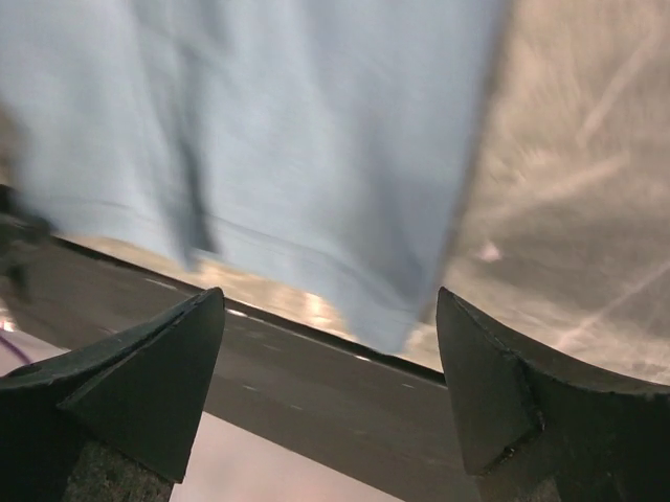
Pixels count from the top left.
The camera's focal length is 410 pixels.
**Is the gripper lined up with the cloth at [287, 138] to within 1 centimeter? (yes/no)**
no

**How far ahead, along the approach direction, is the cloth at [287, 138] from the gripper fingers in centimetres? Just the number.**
6.2

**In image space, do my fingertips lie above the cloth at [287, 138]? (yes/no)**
no

